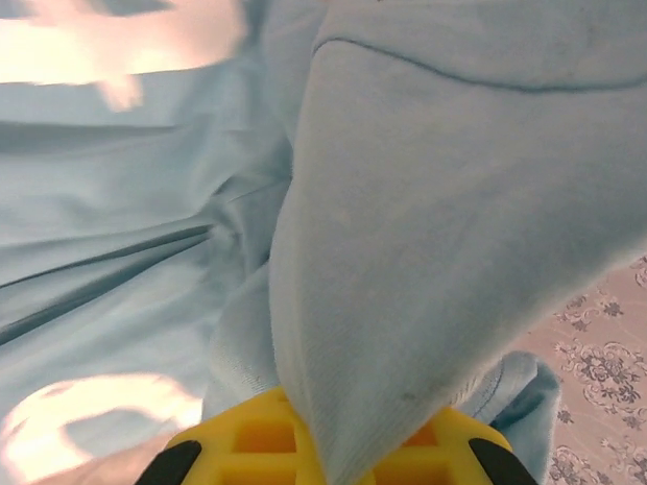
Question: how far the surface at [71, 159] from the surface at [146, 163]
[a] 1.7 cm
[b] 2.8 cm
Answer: b

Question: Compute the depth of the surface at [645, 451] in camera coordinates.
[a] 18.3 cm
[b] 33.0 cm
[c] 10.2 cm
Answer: b

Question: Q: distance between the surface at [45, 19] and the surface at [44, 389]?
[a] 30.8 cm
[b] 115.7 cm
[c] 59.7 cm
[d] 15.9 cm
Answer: d

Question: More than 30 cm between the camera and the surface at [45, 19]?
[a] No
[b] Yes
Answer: a

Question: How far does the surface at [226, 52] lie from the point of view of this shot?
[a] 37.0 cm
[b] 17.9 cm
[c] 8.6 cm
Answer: b

